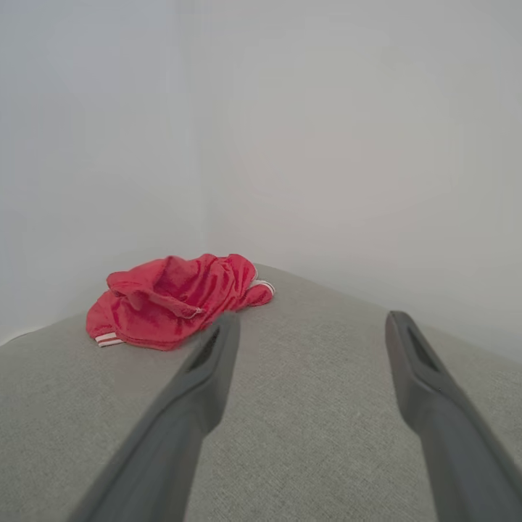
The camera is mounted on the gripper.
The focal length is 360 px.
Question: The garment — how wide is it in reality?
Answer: Approximately 8.9 centimetres.

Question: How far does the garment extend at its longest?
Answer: I'd guess 21.1 centimetres.

